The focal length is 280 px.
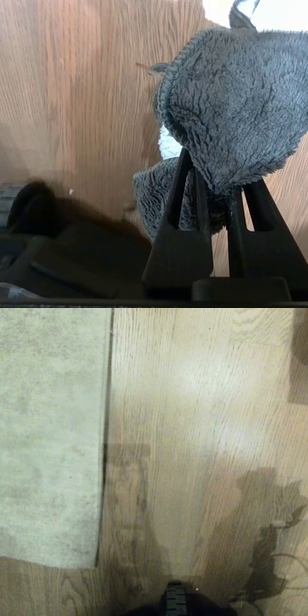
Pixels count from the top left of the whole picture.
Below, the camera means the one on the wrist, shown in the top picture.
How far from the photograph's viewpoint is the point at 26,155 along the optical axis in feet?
1.764

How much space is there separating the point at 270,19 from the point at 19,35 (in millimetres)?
373

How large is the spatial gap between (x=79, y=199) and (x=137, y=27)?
1.117 feet

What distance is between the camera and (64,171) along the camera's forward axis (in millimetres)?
541

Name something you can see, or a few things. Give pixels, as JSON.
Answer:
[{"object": "cloth", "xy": [241, 107]}]

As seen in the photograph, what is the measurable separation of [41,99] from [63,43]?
0.103 meters

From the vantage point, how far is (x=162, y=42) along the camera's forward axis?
16.19 inches

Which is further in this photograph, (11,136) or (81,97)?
(11,136)

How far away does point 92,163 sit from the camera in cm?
52.4

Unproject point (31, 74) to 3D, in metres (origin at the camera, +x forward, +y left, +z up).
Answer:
(0.465, 0.194, 0.128)

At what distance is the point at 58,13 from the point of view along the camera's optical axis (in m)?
0.417

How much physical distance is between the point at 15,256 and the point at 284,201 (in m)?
0.439

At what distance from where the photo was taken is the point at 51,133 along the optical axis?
1.666 ft

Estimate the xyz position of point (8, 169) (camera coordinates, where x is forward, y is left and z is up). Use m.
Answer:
(0.558, 0.272, -0.029)

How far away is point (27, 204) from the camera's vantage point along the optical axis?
49.2cm

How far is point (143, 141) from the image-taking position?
0.488 meters

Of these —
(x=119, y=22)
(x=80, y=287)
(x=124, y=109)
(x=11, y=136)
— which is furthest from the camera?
(x=11, y=136)

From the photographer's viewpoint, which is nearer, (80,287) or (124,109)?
(80,287)
